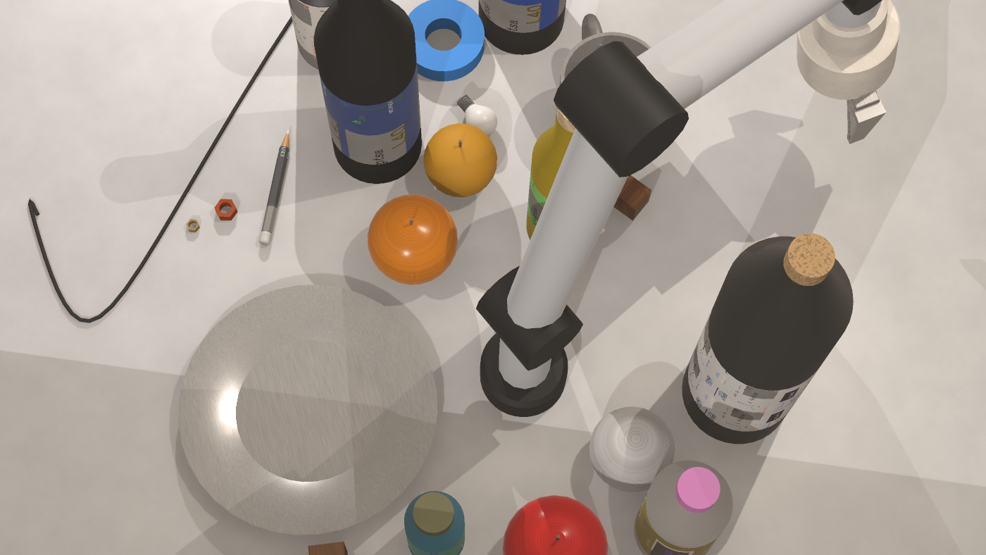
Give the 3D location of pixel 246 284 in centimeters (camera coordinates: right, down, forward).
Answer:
(-20.4, 0.6, 134.4)

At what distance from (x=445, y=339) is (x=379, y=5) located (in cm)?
30.4

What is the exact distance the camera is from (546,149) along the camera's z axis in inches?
47.67

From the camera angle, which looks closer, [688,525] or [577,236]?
[577,236]

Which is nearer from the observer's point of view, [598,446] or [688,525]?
[688,525]

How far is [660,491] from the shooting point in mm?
1168

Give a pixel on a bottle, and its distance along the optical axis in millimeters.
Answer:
(683, 510), 1150 millimeters

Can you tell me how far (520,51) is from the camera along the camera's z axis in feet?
4.642

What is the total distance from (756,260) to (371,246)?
355mm

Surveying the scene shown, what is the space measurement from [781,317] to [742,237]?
309 millimetres

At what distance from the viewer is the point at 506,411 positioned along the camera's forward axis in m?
1.299

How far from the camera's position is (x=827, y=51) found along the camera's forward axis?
1.163m

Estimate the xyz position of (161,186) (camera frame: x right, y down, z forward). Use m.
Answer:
(-0.281, -0.077, 1.373)

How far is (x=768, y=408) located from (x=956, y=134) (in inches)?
13.93

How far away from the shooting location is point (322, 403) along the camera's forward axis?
4.284ft

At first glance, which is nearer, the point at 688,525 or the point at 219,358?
the point at 688,525

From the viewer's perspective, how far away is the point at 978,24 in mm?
1438

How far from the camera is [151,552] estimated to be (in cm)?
126.7
